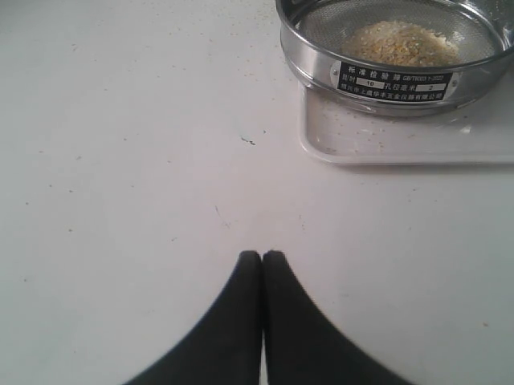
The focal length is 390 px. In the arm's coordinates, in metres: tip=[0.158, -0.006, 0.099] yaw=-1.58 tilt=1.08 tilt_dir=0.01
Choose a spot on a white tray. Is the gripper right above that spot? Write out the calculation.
White tray: at (361, 143)
Where the gripper would land: (268, 376)
Gap right in the image ≈ 0.075 m
Gap up in the image ≈ 0.162 m
Image right, in the arm's axes = (cos(yaw), sin(yaw)) = (cos(-1.58), sin(-1.58)) = (-0.009, -1.000)
Image up, in the arm's axes = (-sin(yaw), cos(yaw)) = (1.000, -0.009)
Move = gap right * image right + gap up * image up = 0.075 * (-0.009, -1.000) + 0.162 * (1.000, -0.009) = (0.161, -0.076) m
Target = tip + move = (0.158, -0.006) + (0.161, -0.076) = (0.319, -0.082) m
Length of the move = sqrt(0.161^2 + (-0.076)^2) = 0.178 m
Lined up (within 0.02 m)? 0.178 >= 0.02, so no
